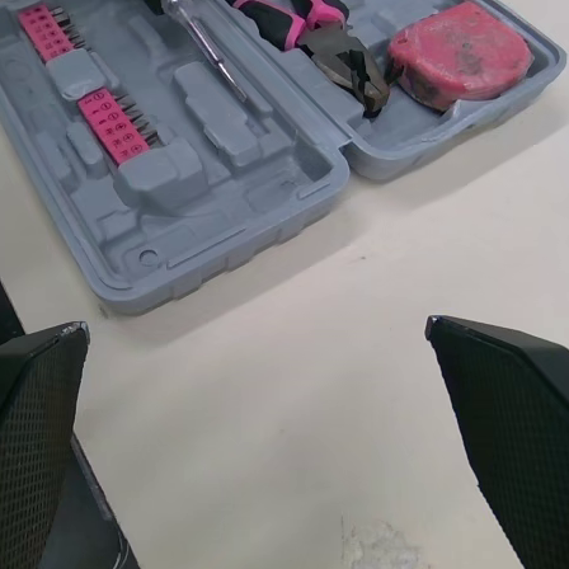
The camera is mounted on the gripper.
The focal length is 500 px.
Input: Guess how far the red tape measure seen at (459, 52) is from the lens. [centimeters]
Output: It's about 23.5 cm away.
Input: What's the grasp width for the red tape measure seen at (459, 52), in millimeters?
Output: Around 59 mm, I'd say.
